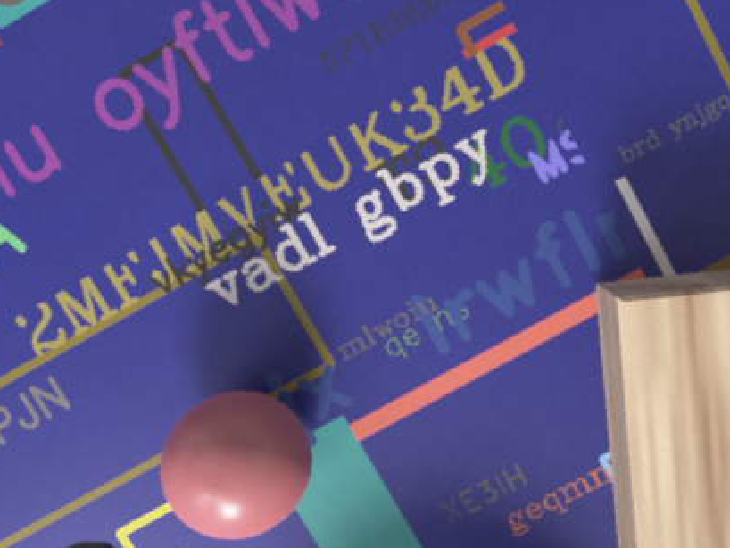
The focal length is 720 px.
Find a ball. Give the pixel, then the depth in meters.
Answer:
(236,464), 0.185 meters

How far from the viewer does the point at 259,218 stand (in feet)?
0.714

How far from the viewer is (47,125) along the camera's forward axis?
0.225 metres

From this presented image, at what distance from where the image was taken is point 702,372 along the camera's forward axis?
168mm

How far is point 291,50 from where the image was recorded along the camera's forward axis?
21.2cm

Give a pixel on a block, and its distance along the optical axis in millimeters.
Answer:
(718, 436), 169 millimeters

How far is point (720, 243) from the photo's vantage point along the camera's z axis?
0.647ft

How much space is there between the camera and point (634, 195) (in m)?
0.200

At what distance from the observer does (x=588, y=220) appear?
0.665 feet

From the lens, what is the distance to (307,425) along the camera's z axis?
0.726 feet

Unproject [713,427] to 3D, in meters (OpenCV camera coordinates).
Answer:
(0.088, 0.039, 0.169)

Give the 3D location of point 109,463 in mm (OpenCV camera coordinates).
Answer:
(-76, 58, 232)

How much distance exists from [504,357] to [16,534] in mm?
161
